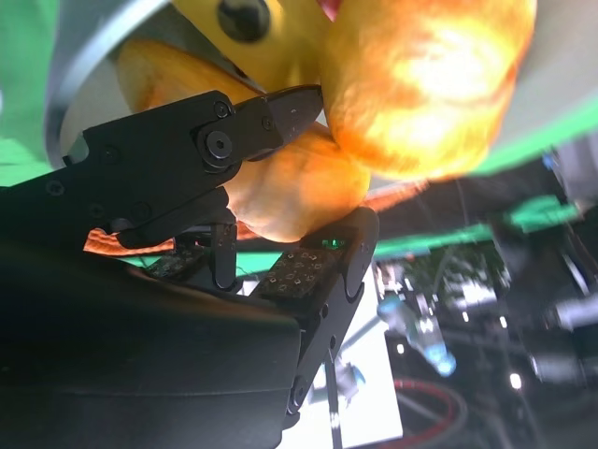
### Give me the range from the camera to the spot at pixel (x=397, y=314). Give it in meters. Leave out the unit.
1.540

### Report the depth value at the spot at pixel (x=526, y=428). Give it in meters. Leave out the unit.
3.633

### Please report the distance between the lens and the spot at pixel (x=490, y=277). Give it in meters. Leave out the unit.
3.916

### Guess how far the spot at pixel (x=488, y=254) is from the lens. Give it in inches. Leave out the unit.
155.4

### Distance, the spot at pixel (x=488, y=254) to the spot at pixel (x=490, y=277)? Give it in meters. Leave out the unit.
0.243

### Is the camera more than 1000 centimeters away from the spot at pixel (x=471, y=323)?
no

